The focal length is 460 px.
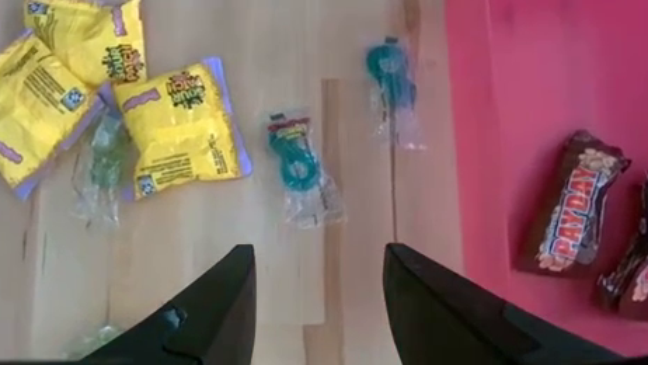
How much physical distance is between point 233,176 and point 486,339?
22.7 cm

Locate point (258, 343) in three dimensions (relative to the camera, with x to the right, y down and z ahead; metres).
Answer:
(-0.040, 0.097, 0.272)

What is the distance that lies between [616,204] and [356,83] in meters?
0.183

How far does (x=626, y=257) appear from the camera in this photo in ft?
0.950

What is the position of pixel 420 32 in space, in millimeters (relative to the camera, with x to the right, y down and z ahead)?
(63, -99, 310)

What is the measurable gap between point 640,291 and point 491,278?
10.6 cm

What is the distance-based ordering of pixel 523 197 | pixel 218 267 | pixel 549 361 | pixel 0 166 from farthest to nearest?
pixel 523 197, pixel 0 166, pixel 218 267, pixel 549 361

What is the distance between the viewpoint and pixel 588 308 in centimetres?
29.4

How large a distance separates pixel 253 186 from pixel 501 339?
23.0cm

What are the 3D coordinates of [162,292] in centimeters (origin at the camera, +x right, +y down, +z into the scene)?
(-9.9, 6.7, 26.9)

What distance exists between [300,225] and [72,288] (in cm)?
14.4

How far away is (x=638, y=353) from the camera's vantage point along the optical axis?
11.83 inches

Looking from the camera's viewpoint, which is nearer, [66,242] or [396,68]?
[66,242]

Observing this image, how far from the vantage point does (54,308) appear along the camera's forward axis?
261 mm

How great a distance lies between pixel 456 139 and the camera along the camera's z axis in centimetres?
29.9

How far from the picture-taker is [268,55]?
29.7 centimetres

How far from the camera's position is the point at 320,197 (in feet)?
0.943

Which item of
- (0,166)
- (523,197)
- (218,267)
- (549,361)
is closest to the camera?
(549,361)

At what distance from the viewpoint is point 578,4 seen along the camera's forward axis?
0.324m

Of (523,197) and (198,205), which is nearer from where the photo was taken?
(198,205)

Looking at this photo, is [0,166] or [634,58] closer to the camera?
[0,166]

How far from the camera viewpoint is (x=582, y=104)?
0.314m

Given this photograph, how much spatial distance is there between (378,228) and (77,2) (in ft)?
0.786
